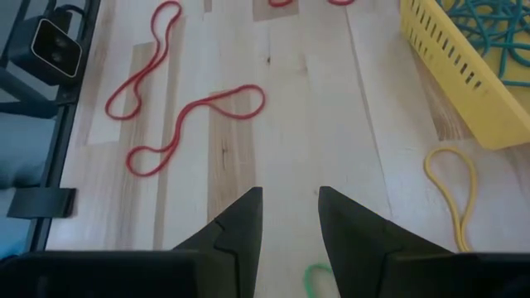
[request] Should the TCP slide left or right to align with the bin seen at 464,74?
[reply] right
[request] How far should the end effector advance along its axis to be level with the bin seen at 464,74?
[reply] 78 millimetres
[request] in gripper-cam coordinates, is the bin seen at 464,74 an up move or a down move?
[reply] up
